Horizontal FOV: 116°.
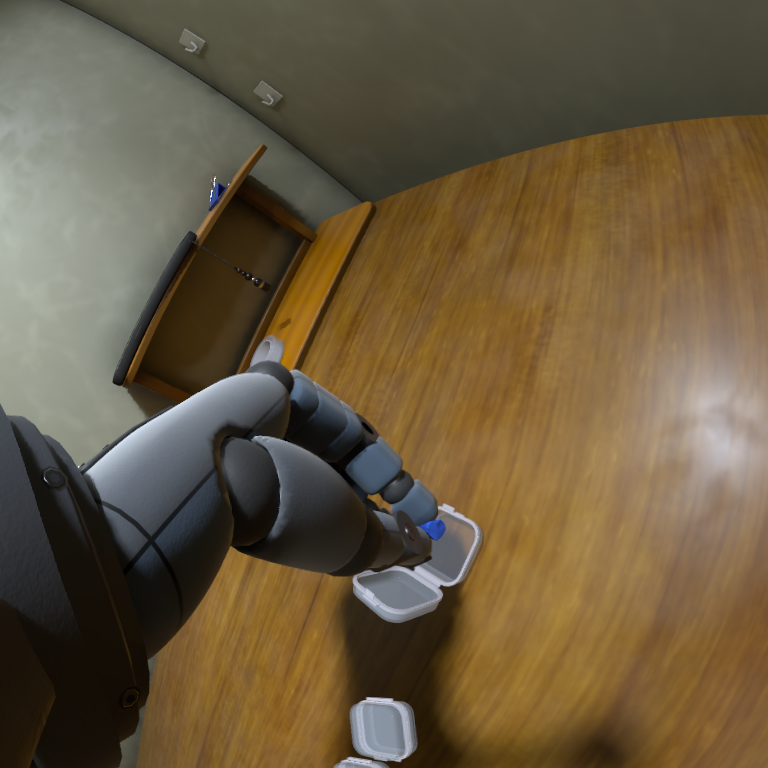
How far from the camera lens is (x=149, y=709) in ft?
1.119

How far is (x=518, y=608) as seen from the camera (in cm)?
14.0

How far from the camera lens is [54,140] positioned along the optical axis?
255 mm

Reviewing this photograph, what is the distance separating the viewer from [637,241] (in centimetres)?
16.7

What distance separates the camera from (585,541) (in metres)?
0.134

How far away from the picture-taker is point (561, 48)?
206 mm

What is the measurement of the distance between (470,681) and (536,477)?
10.4 cm

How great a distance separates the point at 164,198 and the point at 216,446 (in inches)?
17.55

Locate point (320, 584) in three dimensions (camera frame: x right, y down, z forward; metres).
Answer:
(-0.043, 0.136, 0.229)

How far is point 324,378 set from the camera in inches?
12.94

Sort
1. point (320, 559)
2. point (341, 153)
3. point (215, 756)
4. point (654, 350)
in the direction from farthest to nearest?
point (341, 153), point (215, 756), point (654, 350), point (320, 559)

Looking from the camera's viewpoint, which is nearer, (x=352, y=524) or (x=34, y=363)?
(x=352, y=524)

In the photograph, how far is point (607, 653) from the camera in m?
0.105

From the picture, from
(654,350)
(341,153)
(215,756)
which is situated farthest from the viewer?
(341,153)

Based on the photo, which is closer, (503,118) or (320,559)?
(320,559)

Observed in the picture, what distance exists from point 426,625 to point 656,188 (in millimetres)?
281

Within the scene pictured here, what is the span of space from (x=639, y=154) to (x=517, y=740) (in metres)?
0.339

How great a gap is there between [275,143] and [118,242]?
10.04 inches

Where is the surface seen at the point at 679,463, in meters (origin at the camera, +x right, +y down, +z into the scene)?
(0.120, 0.032, 0.118)

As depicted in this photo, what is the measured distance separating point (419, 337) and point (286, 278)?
0.888 feet

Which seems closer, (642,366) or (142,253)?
(642,366)

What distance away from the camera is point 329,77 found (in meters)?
0.325

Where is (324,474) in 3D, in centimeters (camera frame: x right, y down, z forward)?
(-1.3, 2.0, 8.2)
